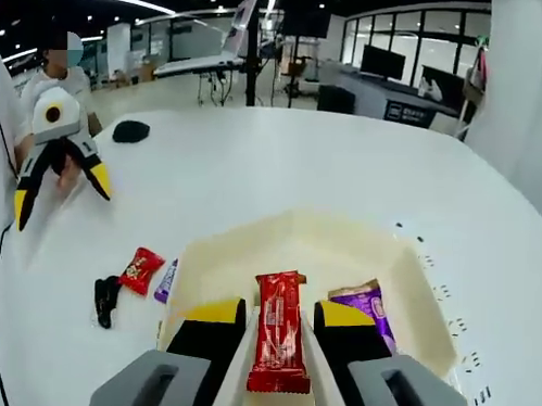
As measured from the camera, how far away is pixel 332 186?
0.315 meters

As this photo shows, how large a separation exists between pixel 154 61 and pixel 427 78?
552.3 cm

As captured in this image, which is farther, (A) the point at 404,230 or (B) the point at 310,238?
(A) the point at 404,230

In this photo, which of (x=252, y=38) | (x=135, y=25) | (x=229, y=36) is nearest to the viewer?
(x=252, y=38)

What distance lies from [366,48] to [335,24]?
12.216ft

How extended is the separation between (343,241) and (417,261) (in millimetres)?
73

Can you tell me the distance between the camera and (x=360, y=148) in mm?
437

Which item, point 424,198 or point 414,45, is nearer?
point 424,198

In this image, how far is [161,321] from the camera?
5.83 inches

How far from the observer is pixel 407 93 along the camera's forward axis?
1.653 metres

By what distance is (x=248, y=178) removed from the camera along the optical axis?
1.032 feet

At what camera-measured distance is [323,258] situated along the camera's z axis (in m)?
0.204

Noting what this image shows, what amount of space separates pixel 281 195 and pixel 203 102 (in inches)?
136.28

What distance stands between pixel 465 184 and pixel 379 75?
259.1 cm

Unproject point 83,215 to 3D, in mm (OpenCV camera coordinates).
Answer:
(-246, 18, 227)

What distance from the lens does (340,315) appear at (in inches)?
3.34

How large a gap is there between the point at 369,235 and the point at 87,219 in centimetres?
32.6

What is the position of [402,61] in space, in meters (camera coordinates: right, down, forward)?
(1.624, -1.753, 2.104)

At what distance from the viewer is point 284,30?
1931 millimetres

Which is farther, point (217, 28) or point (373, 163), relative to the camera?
point (217, 28)

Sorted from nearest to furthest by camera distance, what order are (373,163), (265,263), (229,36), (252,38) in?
(265,263) → (373,163) → (252,38) → (229,36)

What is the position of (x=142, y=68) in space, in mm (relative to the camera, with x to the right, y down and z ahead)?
(-3151, -3244, 4259)

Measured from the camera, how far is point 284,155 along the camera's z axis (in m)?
0.378
